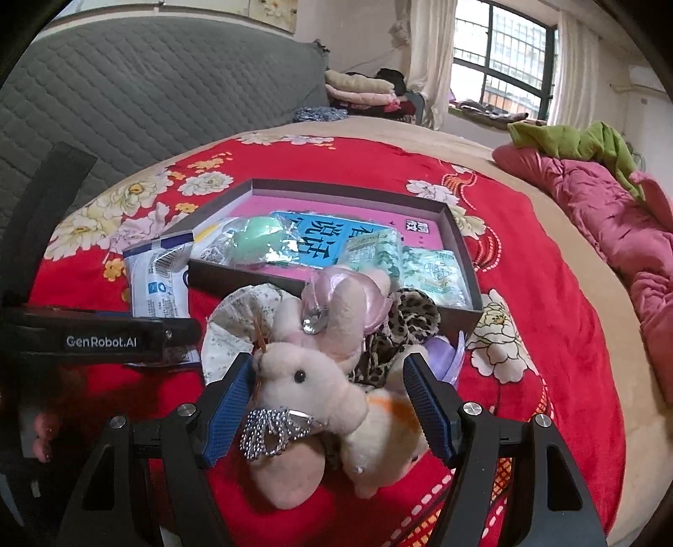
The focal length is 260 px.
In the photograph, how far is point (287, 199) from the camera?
1.217 ft

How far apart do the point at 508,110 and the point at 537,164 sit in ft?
9.483

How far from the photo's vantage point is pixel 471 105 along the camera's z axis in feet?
6.598

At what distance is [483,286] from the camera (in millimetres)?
223

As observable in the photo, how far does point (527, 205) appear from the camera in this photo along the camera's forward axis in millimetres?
446

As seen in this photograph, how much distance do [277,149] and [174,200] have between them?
0.326m

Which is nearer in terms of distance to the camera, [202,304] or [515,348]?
[515,348]

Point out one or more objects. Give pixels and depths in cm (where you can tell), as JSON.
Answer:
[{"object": "crumpled pink quilt", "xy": [610, 219]}, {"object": "pink plush rabbit", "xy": [311, 387], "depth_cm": 9.5}, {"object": "floral scrunchie", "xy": [236, 328], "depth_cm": 16.9}, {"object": "green cloth", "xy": [581, 143]}, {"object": "grey quilted headboard", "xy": [168, 97], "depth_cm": 50.5}, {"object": "leopard scrunchie", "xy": [404, 333], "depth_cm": 14.4}]

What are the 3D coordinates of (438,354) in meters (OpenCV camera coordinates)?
(0.060, 0.037, 0.133)

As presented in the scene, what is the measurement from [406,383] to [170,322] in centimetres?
13.9

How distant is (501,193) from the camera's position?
1.566ft

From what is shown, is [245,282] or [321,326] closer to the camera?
[321,326]

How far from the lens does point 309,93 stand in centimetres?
126.2

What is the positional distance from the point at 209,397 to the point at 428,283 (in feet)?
0.549

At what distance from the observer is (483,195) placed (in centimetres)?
44.9

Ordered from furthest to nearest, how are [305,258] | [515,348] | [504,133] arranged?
[504,133] > [305,258] > [515,348]

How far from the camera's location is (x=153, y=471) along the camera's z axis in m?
0.099

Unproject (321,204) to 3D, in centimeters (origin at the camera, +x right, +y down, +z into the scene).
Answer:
(-1.6, -12.0, 36.0)
